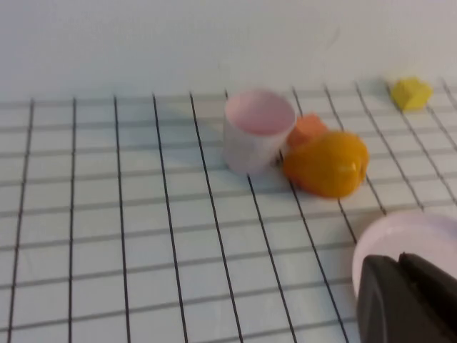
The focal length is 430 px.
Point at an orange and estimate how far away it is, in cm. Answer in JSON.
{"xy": [327, 167], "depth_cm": 43.7}
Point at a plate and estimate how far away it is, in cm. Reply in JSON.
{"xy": [424, 235], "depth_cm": 46.1}
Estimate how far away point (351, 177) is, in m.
0.44
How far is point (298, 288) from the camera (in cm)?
41.9
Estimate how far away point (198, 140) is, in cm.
54.2
